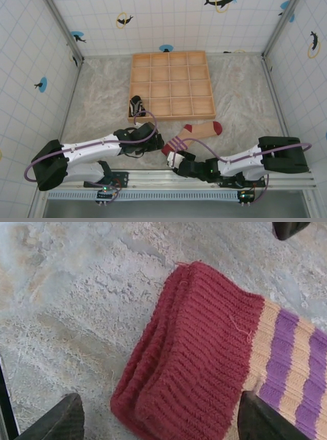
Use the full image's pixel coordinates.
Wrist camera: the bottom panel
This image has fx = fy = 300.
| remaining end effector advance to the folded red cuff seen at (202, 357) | 2.8 centimetres |
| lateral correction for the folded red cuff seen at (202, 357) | right |
